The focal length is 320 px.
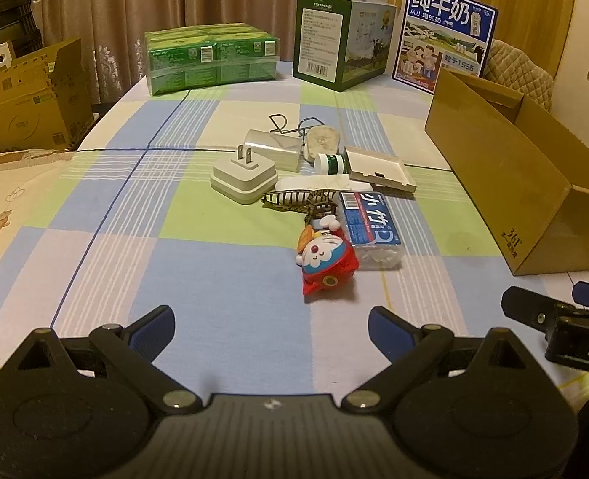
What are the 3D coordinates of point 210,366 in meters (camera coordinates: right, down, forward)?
(-0.060, 0.094, 0.212)

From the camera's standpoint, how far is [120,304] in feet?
0.771

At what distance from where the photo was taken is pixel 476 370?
6.5 cm

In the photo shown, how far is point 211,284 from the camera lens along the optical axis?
0.864ft

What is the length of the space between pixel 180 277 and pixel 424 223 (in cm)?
27.4

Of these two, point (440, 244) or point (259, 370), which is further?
point (440, 244)

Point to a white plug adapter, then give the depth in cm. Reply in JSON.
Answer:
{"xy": [243, 178], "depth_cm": 32.8}

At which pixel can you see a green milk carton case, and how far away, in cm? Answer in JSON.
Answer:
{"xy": [339, 37], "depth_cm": 52.6}

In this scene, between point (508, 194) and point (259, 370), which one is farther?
point (508, 194)

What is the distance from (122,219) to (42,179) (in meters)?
0.771

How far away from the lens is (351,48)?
549 millimetres

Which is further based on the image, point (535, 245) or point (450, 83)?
point (450, 83)

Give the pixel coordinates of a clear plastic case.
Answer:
(270, 149)

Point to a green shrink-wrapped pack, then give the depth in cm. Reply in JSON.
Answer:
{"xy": [210, 57], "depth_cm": 52.0}

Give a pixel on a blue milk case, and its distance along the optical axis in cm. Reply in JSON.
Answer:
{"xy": [444, 32], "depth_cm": 56.9}

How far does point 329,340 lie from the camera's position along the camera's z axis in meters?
0.239

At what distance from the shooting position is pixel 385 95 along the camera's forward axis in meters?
0.635

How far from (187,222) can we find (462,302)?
29.1 centimetres

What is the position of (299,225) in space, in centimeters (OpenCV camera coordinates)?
(0.6, -1.5, 32.6)

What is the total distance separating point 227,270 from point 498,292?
0.283m

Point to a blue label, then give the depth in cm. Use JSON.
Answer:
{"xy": [372, 229], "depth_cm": 28.7}

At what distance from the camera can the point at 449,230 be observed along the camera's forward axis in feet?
1.136

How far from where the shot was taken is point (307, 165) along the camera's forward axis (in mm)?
408
